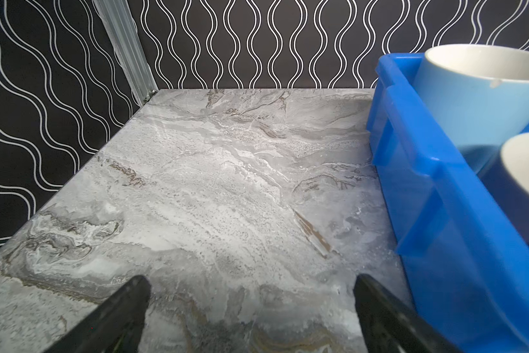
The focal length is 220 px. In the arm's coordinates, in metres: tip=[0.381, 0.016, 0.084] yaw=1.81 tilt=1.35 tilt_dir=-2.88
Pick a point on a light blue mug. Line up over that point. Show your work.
Light blue mug: pixel (484, 89)
Where the gripper would land: (260, 342)
Error right in the picture: about 0.161 m
Error up in the picture: about 0.101 m
Picture right, in the arm's axes = (cos(yaw), sin(yaw)) = (cos(1.81), sin(1.81)) = (-0.237, 0.972)
Picture up, in the arm's axes = (-sin(yaw), cos(yaw)) = (-0.972, -0.237)
Move = error right * picture right + error up * picture up = 0.161 * (-0.237, 0.972) + 0.101 * (-0.972, -0.237) = (-0.136, 0.133) m
Target = tip + move = (0.381, 0.016) + (-0.136, 0.133) = (0.245, 0.149) m
Length of the move = sqrt((-0.136)^2 + 0.133^2) = 0.190 m
Lined up before moving (within 0.02 m)? 0.190 >= 0.02, so no
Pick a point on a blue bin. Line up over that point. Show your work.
Blue bin: pixel (436, 207)
Where the gripper would land: (260, 342)
Error right in the picture: about 0.106 m
Error up in the picture: about 0.039 m
Picture right, in the arm's axes = (cos(yaw), sin(yaw)) = (cos(1.81), sin(1.81)) = (-0.237, 0.972)
Picture up, in the arm's axes = (-sin(yaw), cos(yaw)) = (-0.972, -0.237)
Move = error right * picture right + error up * picture up = 0.106 * (-0.237, 0.972) + 0.039 * (-0.972, -0.237) = (-0.063, 0.094) m
Target = tip + move = (0.381, 0.016) + (-0.063, 0.094) = (0.318, 0.110) m
Length of the move = sqrt((-0.063)^2 + 0.094^2) = 0.113 m
Lined up before moving (within 0.02 m)? 0.113 >= 0.02, so no
